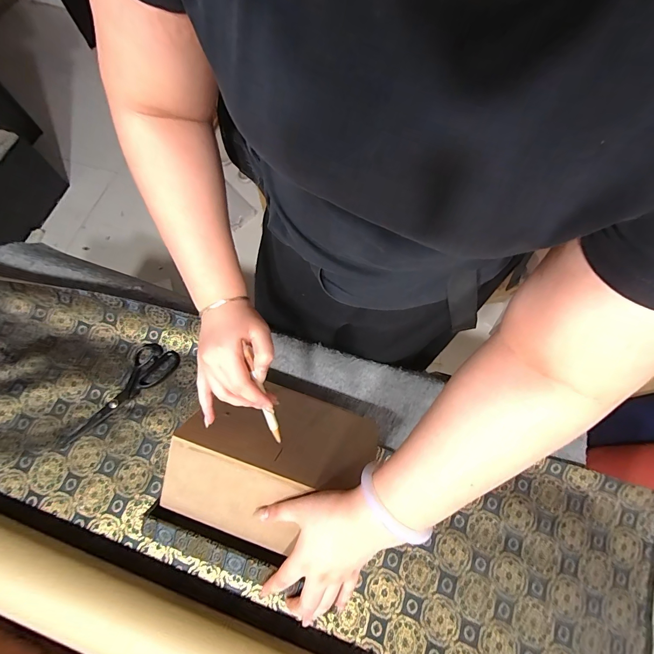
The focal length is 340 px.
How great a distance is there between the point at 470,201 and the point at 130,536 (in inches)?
27.45

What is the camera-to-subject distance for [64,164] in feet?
5.747

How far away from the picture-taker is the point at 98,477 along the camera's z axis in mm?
594

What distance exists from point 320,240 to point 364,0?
190 millimetres

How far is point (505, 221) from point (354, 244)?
0.462ft

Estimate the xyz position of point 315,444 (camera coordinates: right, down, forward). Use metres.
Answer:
(-0.016, 0.162, 0.463)

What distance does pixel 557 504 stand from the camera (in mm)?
595

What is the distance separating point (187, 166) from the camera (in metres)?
0.356

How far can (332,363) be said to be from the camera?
2.194 ft

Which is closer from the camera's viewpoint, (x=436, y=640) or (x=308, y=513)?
(x=308, y=513)

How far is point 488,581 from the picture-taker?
0.551 metres

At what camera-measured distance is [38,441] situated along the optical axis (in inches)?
23.93

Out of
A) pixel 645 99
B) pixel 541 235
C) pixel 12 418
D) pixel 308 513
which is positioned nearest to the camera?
pixel 645 99

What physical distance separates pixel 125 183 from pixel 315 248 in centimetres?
182.9

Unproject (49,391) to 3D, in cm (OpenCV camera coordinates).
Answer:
(-53.0, 12.4, 64.2)

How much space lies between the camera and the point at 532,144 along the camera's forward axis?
156mm

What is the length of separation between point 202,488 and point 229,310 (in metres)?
0.221

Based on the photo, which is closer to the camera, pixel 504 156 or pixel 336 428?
pixel 504 156

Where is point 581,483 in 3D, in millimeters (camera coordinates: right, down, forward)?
(458, 282, 604)

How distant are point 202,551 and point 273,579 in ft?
0.314

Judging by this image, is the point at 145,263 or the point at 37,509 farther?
the point at 145,263

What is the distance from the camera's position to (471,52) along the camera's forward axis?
0.496 ft

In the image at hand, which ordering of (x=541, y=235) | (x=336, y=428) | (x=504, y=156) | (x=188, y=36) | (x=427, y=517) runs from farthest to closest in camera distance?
(x=336, y=428) > (x=427, y=517) > (x=188, y=36) > (x=541, y=235) > (x=504, y=156)
